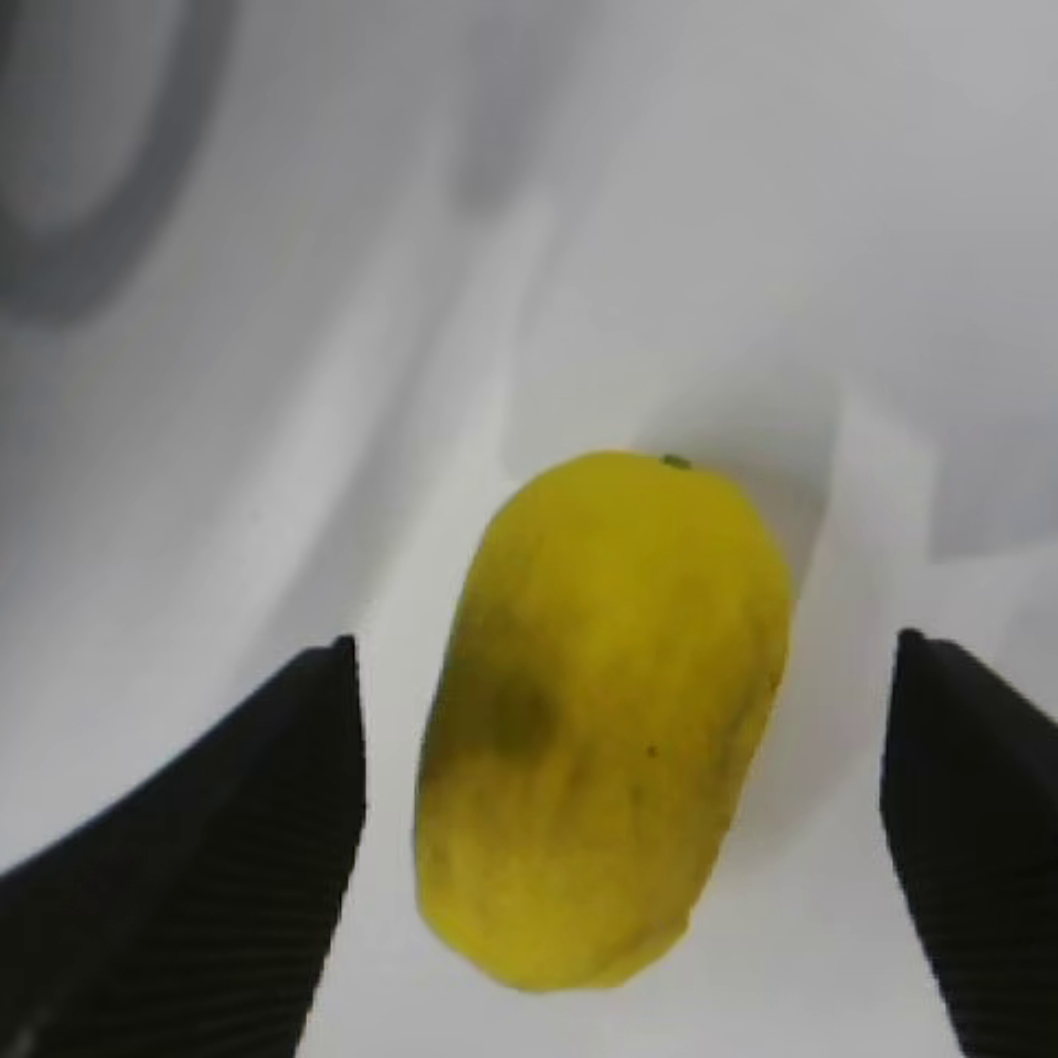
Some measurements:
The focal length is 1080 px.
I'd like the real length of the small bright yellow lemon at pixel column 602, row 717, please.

6.2 cm end to end.

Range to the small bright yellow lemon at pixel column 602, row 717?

Roughly 11.2 cm.

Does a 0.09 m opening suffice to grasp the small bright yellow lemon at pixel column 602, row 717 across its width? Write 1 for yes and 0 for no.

1

